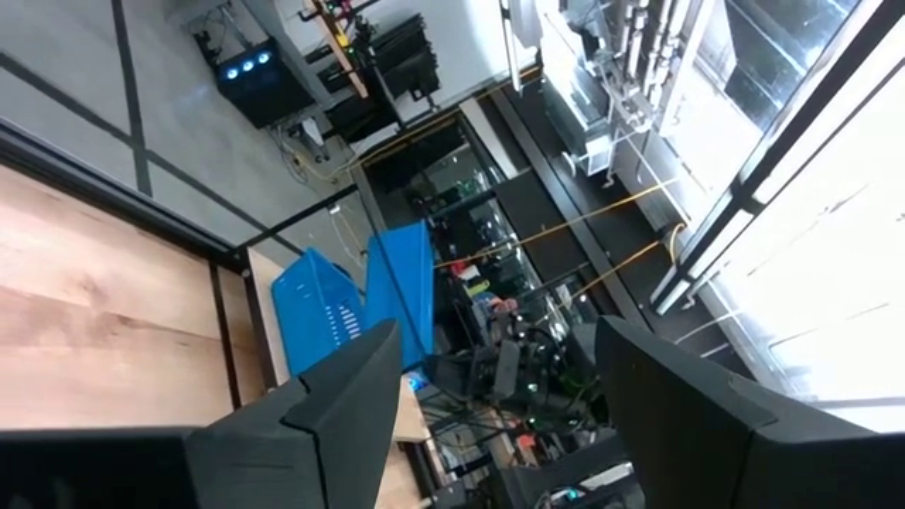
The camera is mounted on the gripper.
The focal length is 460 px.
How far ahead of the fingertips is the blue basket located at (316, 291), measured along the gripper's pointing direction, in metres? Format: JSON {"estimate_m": 0.299}
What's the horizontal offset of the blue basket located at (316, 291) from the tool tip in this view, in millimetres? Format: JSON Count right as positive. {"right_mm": -144}
